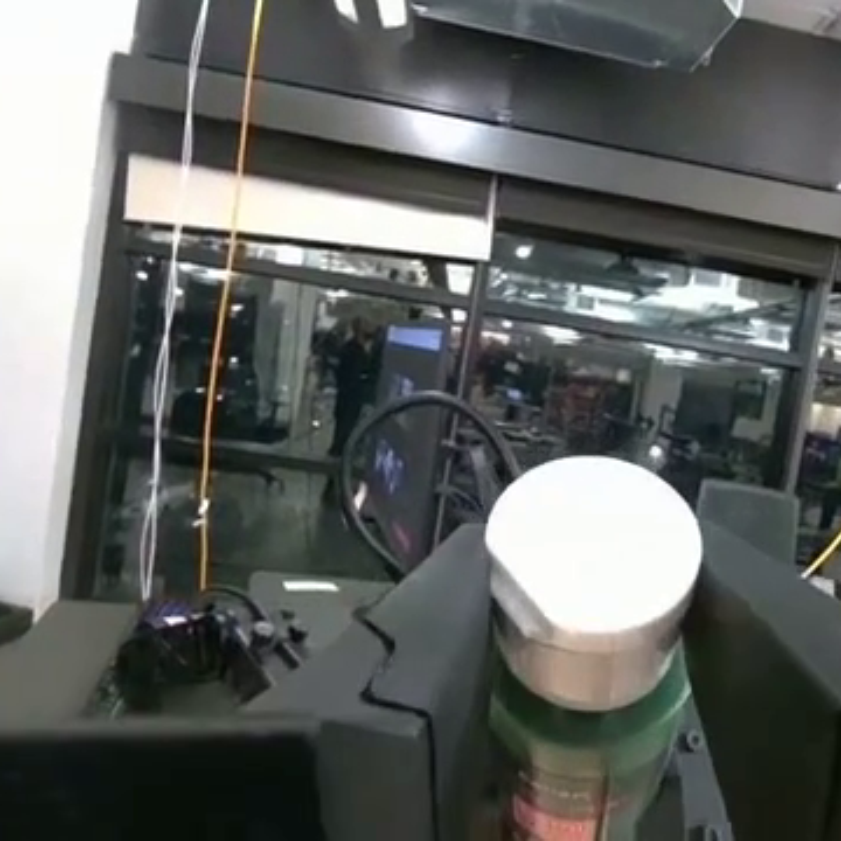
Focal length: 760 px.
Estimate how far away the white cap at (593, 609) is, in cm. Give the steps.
Physical size ≈ 3.3 cm
Opposite edges: (593, 456), (593, 711)
Apparent size = 711 − 456 = 255 px
Depth = focal length × physical size / apparent size = 760 × 3.3 / 255 = 9.8 cm
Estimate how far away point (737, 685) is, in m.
0.079
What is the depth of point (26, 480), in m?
3.175
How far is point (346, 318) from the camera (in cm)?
359.0
